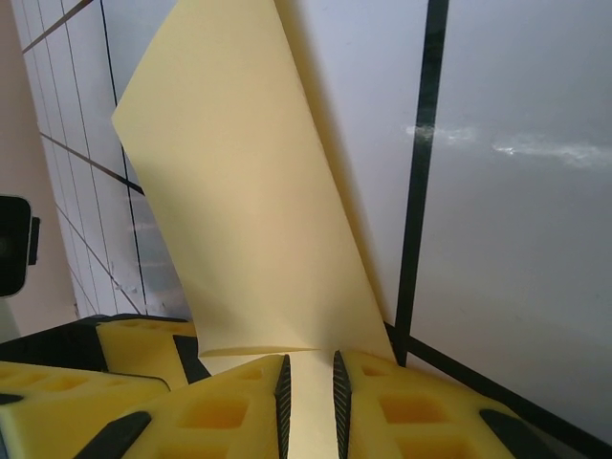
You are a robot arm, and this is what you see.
I want to know how far the surface at x=191, y=132 is from the camera. I need it in m. -> Looking through the camera, the surface at x=191, y=132 is about 0.119 m away.
Roughly how far is the surface at x=516, y=279 from the gridded table at x=516, y=240 in the actual scene? I need it in m. -> The distance from the surface at x=516, y=279 to the gridded table at x=516, y=240 is 0.007 m.
What distance is there between the surface at x=381, y=166 and the surface at x=142, y=223? I need it in m. -> The Euclidean distance from the surface at x=381, y=166 to the surface at x=142, y=223 measures 0.179 m.
Which has the larger depth value, the surface at x=516, y=279 or the surface at x=114, y=295? -> From the camera's viewpoint, the farther of the surface at x=516, y=279 and the surface at x=114, y=295 is the surface at x=114, y=295.
In this picture, how far from the camera is the gridded table at x=516, y=240? I need it in m. -> The distance between the lens and the gridded table at x=516, y=240 is 0.059 m.
